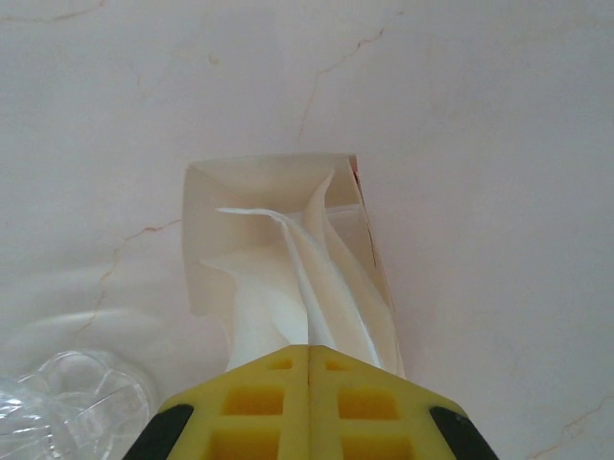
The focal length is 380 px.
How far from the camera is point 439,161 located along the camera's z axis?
0.25 m

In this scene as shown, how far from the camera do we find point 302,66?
25.8 cm

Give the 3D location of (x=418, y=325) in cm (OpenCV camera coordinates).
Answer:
(7.0, 5.9, 23.2)

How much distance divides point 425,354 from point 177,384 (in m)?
0.15

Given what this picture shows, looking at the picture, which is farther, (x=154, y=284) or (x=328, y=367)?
(x=154, y=284)

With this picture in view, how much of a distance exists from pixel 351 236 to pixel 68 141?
20.3cm

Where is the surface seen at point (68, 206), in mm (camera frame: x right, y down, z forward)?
(-158, -16, 249)

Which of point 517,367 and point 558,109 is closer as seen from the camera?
point 517,367

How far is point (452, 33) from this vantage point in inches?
10.18

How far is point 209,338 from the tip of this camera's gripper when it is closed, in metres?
0.16

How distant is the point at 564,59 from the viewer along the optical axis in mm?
254

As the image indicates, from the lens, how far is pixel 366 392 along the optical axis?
0.07 meters

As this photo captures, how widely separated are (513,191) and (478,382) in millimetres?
123

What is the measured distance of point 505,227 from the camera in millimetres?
239

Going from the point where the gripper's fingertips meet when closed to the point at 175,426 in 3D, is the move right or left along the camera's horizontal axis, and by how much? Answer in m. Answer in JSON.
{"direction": "left", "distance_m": 0.021}

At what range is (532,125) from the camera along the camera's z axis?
0.25m

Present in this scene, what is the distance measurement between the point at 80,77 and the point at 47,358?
0.627ft

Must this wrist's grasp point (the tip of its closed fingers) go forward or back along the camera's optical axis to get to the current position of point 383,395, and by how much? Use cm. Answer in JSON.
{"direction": "back", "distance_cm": 2.4}

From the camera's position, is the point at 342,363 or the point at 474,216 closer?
the point at 342,363

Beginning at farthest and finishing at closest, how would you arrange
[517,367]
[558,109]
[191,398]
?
[558,109], [517,367], [191,398]

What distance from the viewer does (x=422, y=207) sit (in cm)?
24.2

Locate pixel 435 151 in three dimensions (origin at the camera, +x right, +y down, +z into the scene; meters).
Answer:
(0.085, -0.051, 0.247)

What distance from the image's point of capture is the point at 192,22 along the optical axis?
0.872ft

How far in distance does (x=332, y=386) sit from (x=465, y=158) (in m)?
0.22

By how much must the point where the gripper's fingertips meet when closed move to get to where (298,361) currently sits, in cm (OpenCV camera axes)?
(-0.3, -0.5, -1.3)

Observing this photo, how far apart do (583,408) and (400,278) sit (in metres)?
0.13

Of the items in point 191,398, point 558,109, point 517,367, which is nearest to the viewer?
point 191,398
